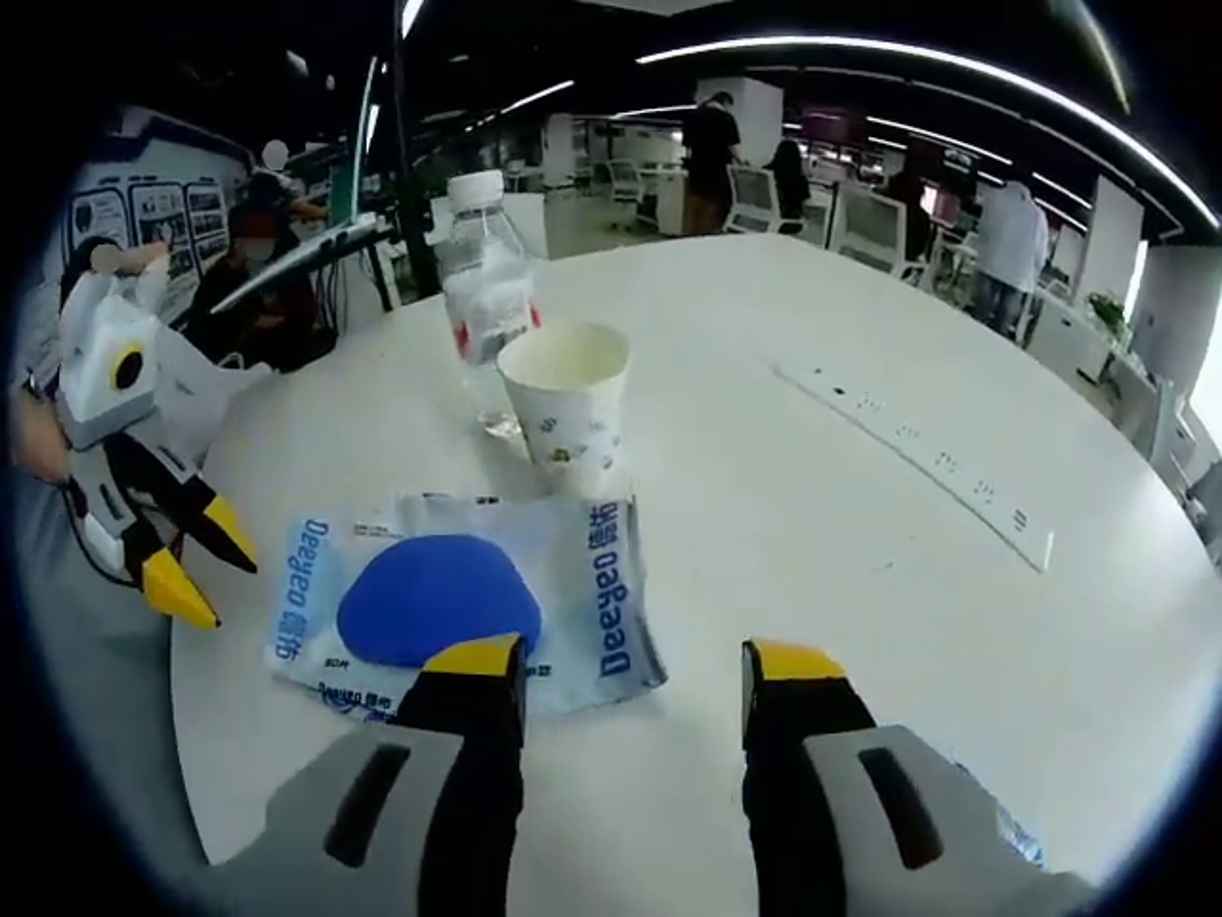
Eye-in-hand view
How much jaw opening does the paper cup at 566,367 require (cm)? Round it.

Probably around 5 cm.

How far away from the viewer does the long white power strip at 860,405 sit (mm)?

It's 302 mm away.

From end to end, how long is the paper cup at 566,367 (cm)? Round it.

I'd put the paper cup at 566,367 at 10 cm.

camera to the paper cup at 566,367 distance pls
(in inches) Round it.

Roughly 9 in from the viewpoint.

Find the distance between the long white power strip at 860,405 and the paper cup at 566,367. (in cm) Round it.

It's about 25 cm.

